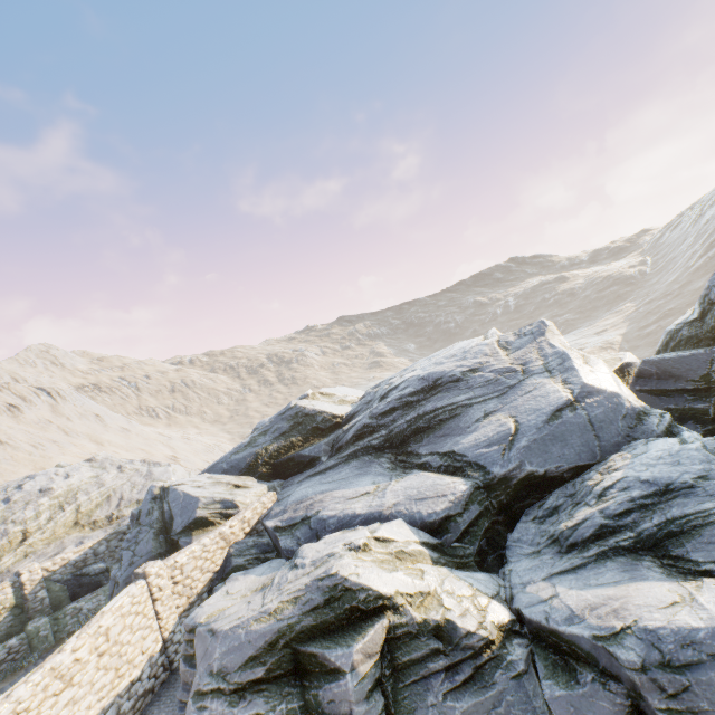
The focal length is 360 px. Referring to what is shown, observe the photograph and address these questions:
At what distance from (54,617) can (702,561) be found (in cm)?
2239

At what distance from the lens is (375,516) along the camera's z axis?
428 inches

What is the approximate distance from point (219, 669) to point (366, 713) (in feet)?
9.85

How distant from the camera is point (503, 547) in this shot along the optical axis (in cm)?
1070

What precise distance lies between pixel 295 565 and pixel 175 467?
22.9 meters

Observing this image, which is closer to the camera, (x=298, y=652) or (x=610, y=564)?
(x=298, y=652)

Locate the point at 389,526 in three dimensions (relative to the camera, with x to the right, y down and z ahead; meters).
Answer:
(0.86, 4.60, 9.71)

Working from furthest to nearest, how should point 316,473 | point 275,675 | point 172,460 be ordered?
point 172,460 → point 316,473 → point 275,675

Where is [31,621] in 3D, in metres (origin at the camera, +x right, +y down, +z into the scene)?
(-13.52, 10.97, 14.84)

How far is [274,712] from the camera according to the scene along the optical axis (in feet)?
21.9

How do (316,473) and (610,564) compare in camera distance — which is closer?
(610,564)

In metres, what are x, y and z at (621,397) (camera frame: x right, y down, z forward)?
(8.41, 1.26, 11.38)

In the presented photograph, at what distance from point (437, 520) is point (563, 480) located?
4096 millimetres

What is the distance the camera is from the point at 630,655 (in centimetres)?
570

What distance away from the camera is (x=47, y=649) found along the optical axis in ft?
48.0

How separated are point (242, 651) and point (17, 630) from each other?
49.8 feet

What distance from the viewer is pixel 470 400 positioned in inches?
583

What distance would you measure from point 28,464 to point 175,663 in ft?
176

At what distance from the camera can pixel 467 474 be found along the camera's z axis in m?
11.4

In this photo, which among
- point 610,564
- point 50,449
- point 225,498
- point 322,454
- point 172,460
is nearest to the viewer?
point 610,564

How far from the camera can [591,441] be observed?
10734 mm

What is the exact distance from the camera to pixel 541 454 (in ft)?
35.0

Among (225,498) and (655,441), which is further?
(225,498)
